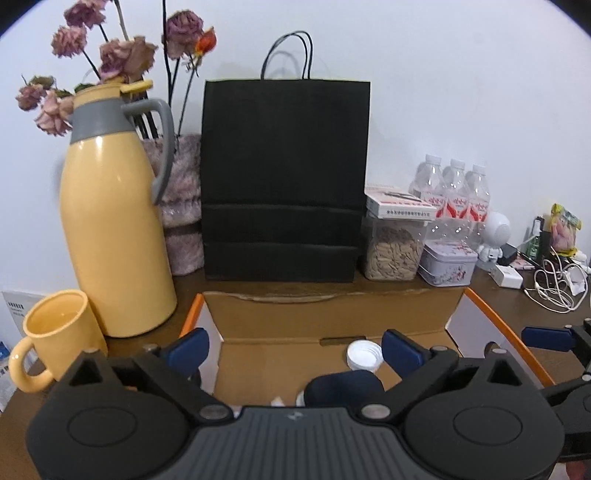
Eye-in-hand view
pixel column 222, row 68 depth: 0.398 m
pixel column 153, row 379 depth: 0.071 m
pixel column 408, row 284 or pixel column 419, row 322 nearer camera: pixel column 419, row 322
estimated 3D distance, pixel column 153, row 379 to pixel column 222, row 68: 0.525 m
camera-to-pixel column 474, row 337 distance: 0.275 m
pixel column 458, row 276 distance from viewpoint: 0.446 m
range to pixel column 273, row 196: 0.407 m
